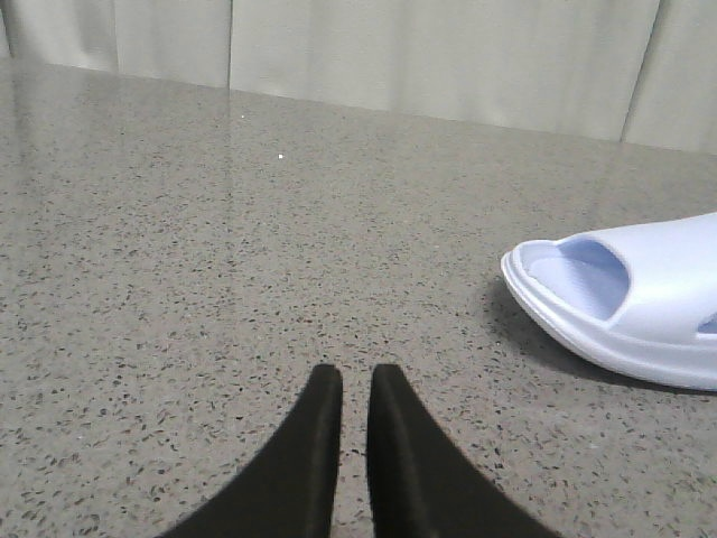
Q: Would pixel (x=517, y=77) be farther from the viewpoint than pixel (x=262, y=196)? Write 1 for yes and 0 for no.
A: 1
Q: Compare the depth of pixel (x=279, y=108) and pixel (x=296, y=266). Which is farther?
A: pixel (x=279, y=108)
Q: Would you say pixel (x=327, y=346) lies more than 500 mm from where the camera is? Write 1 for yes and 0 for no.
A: 0
